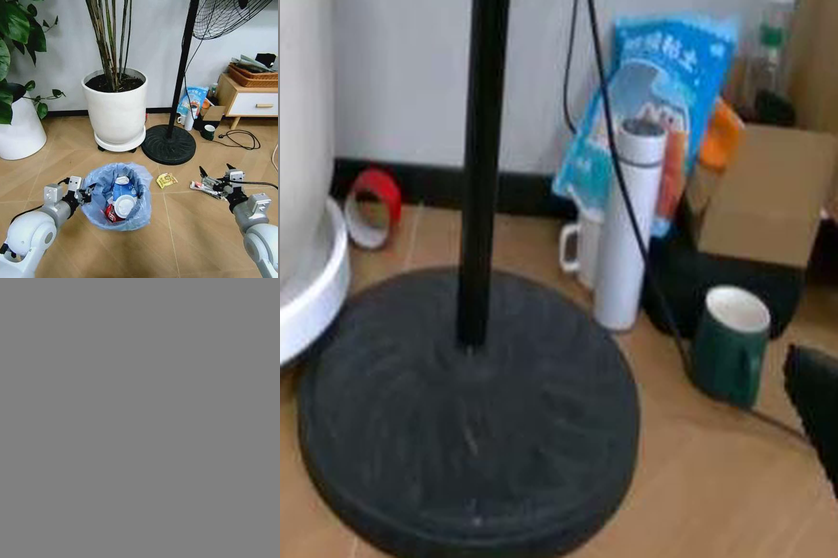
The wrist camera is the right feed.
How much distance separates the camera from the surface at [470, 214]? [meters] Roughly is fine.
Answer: 0.69 meters
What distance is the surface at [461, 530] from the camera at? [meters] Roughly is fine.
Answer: 0.61 meters
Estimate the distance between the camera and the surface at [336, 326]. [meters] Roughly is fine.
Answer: 0.78 meters
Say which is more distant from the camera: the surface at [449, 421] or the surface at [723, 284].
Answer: the surface at [723, 284]
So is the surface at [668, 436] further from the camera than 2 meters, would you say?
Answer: no
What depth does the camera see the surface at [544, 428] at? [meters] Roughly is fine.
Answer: 0.71 meters
